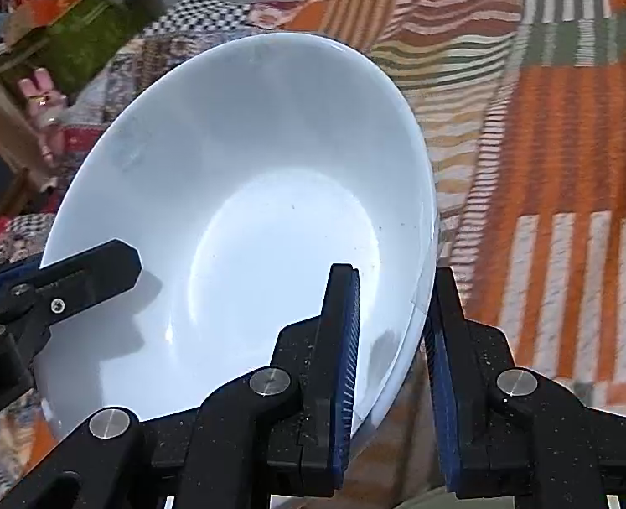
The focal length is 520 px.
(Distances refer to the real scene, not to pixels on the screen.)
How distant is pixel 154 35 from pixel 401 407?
933 millimetres

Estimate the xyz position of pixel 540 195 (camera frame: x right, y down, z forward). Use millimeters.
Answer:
(150, -36, 320)

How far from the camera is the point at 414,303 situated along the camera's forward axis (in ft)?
0.314

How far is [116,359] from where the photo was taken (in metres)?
0.176

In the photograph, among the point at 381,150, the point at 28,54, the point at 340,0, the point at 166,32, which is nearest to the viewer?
the point at 381,150

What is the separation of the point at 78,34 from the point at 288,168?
157.1 centimetres

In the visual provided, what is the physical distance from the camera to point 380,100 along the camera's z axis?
128 mm

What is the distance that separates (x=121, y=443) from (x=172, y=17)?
1057mm

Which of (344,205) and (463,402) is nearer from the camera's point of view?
(463,402)

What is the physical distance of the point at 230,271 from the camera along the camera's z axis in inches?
7.07

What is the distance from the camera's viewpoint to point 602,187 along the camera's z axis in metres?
0.298

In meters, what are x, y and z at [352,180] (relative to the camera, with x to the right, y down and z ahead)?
(0.012, -0.023, 0.159)

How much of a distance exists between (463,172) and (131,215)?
0.261 meters

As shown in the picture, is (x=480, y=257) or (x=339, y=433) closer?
(x=339, y=433)

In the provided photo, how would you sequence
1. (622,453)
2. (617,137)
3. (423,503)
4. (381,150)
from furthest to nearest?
(617,137)
(423,503)
(381,150)
(622,453)

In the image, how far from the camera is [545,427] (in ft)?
0.224

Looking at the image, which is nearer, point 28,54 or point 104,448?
point 104,448

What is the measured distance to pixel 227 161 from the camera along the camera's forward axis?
0.182 m

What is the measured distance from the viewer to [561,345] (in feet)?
0.856

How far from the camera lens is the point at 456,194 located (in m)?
0.360

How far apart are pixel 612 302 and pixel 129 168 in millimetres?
263

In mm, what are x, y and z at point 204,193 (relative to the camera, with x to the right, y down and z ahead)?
(-40, -22, 187)

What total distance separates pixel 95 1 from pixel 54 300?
1.664 m
